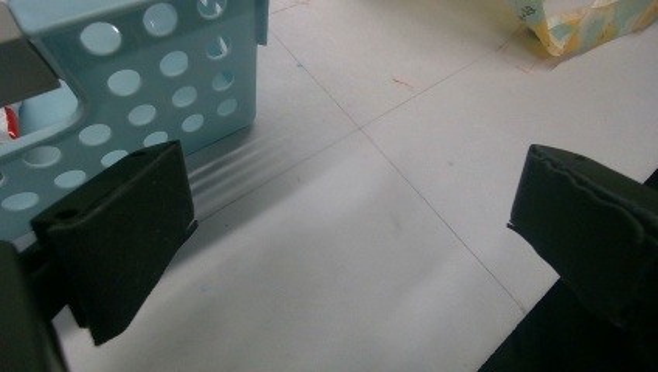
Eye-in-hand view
From the viewpoint of this photo, the bag at x=573, y=24 is 8.5 in away.
Relative to the camera, the surface at x=574, y=59 sits at a depth of 8.7 in.
The camera's distance to the surface at x=363, y=352 is greater than its distance to the surface at x=536, y=161 by 1.8 in.
